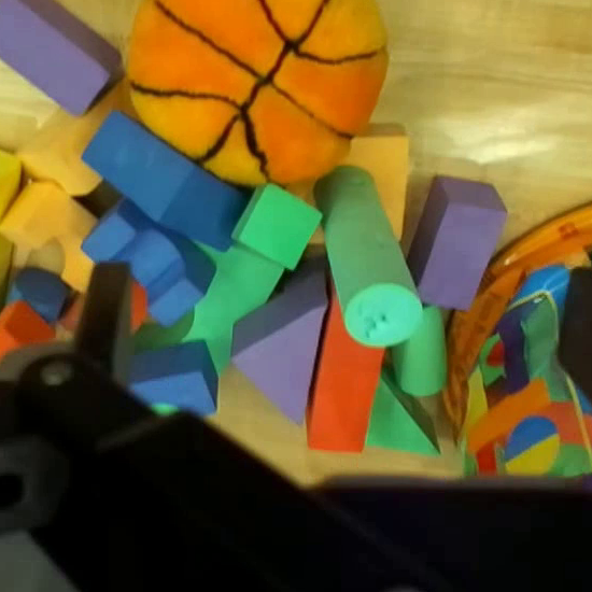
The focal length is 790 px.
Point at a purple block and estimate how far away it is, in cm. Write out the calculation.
Location: (33, 32)
Edge pixels: (25, 77), (73, 16)
Size in pixels = sqrt((73 - 25)^2 + (77 - 16)^2) = 78 px
Physical size: about 4.7 cm
Depth = focal length * physical size / size in pixels = 790 * 4.7 / 78 = 47.6 cm
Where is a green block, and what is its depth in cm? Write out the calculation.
Location: (277, 223)
Edge pixels: (246, 208), (308, 241)
Size in pixels = sqrt((308 - 246)^2 + (241 - 208)^2) = 70 px
Physical size: about 4.0 cm
Depth = focal length * physical size / size in pixels = 790 * 4.0 / 70 = 45.1 cm
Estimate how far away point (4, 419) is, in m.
0.111
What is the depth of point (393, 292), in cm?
37.6
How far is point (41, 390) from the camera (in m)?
0.110
